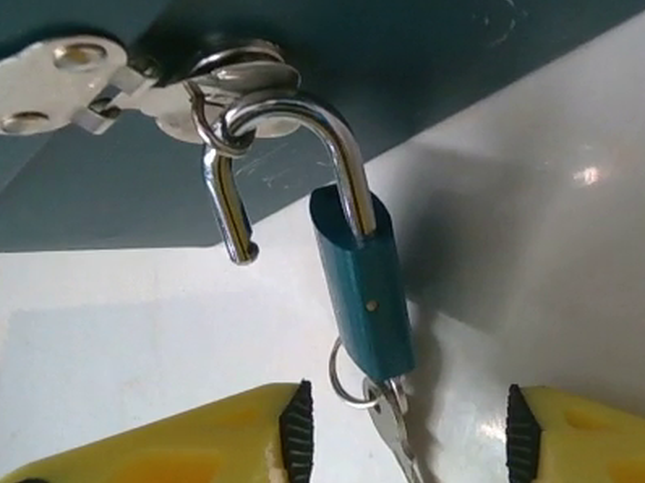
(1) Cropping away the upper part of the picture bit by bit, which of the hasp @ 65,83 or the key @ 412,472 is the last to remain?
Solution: The key.
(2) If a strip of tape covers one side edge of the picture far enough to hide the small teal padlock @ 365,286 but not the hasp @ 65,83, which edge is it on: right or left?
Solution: Right.
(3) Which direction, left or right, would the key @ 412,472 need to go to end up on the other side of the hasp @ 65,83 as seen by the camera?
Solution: Left.
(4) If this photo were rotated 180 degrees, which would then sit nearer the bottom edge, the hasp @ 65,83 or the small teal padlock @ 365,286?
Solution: The hasp.
